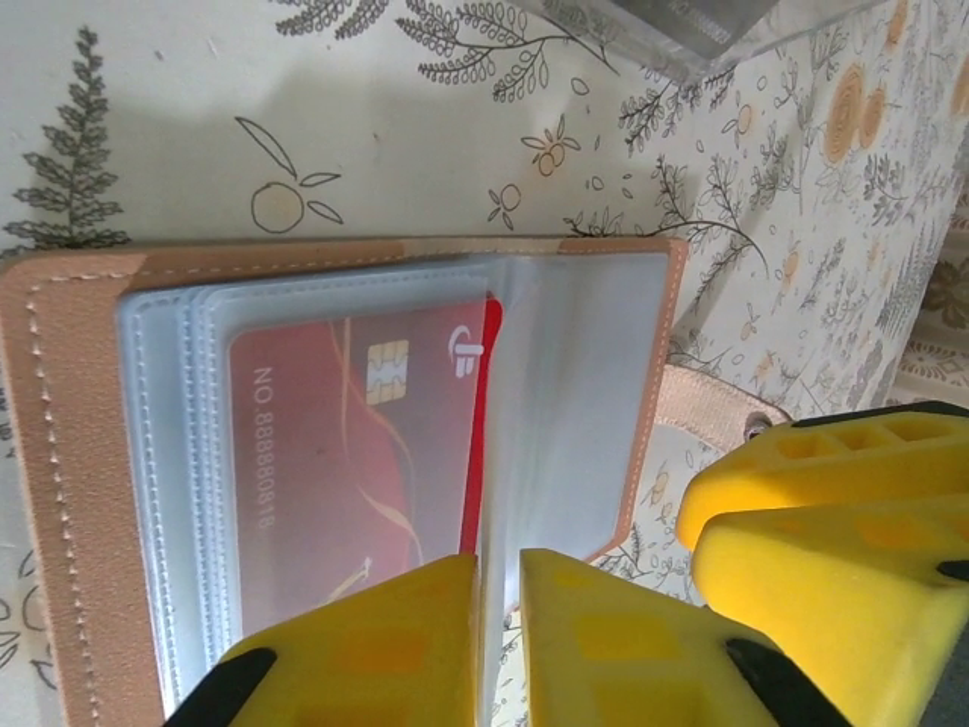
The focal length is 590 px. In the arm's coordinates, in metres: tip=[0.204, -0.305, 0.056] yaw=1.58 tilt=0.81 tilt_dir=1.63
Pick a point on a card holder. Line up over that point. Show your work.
Card holder: at (84, 455)
Going straight down, the gripper lands at: (391, 505)
Error right in the picture ≈ -0.042 m
Error up in the picture ≈ 0.027 m
Picture right, in the arm's axes = (cos(yaw), sin(yaw)) = (cos(1.58), sin(1.58)) = (-0.009, 1.000)
Picture up, in the arm's axes = (-sin(yaw), cos(yaw)) = (-1.000, -0.009)
Move = error right × picture right + error up × picture up = -0.042 × (-0.009, 1.000) + 0.027 × (-1.000, -0.009) = (-0.027, -0.042) m
Goal = tip + move = (0.204, -0.305) + (-0.027, -0.042) = (0.177, -0.347) m
Length of the move = √((-0.027)² + (-0.042)²) = 0.050 m
Lined up before moving (within 0.02 m)? 0.050 ≥ 0.02, so no
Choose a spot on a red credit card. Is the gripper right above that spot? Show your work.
Red credit card: at (348, 455)
Going straight down, the gripper lands at: (391, 505)
Error right in the picture ≈ -0.007 m
Error up in the picture ≈ 0.014 m
Picture right, in the arm's axes = (cos(yaw), sin(yaw)) = (cos(1.58), sin(1.58)) = (-0.009, 1.000)
Picture up, in the arm's axes = (-sin(yaw), cos(yaw)) = (-1.000, -0.009)
Move = error right × picture right + error up × picture up = -0.007 × (-0.009, 1.000) + 0.014 × (-1.000, -0.009) = (-0.014, -0.007) m
Goal = tip + move = (0.204, -0.305) + (-0.014, -0.007) = (0.190, -0.312) m
Length of the move = √((-0.014)² + (-0.007)²) = 0.016 m
Lined up (within 0.02 m)? 0.016 < 0.02, so yes
